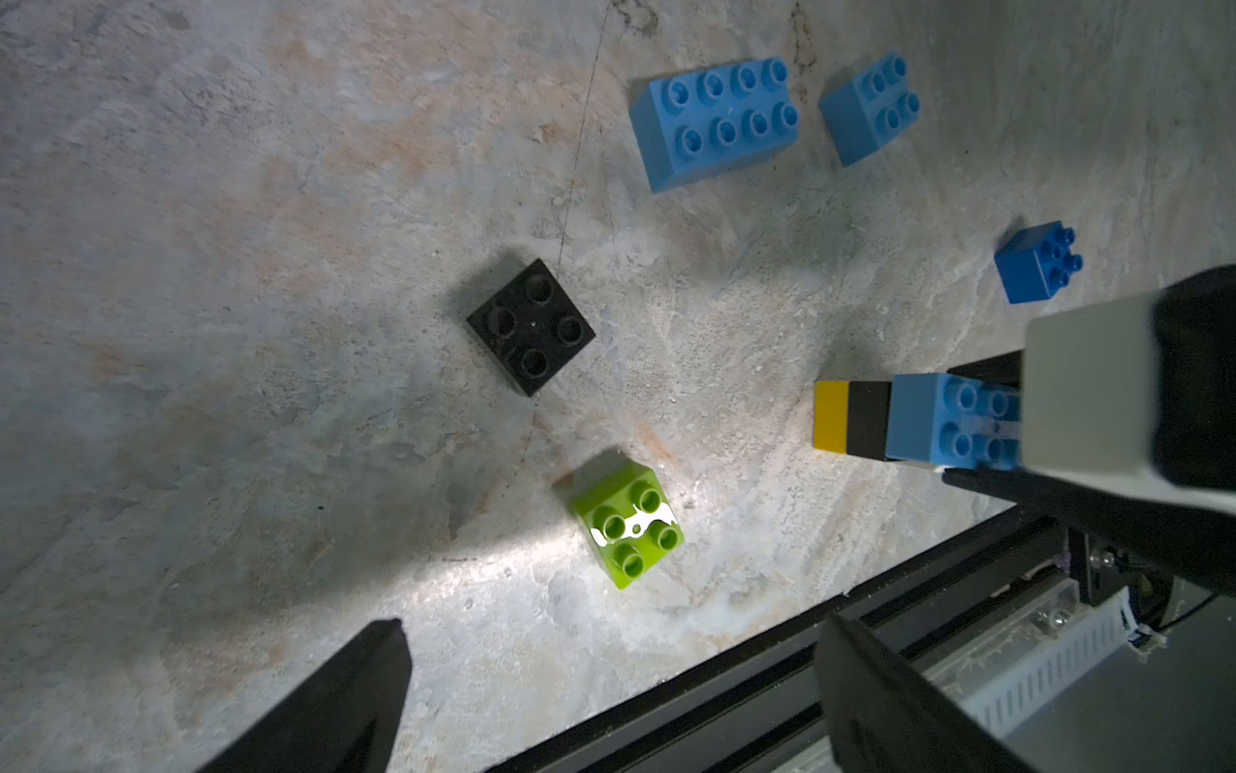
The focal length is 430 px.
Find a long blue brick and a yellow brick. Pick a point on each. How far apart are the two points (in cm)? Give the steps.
Long blue brick: at (714, 122), depth ≈ 16.5 cm
Yellow brick: at (830, 390), depth ≈ 20.6 cm
Offset in the image plane ≈ 11.6 cm
Depth offset = 20.6 − 16.5 = 4.1 cm
Straight-line distance = √(offset in the image plane² + depth offset²) = √(11.6² + 4.1²) = 12.3 cm
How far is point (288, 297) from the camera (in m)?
0.137
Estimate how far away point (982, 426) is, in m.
0.168
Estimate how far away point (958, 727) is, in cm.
6.3
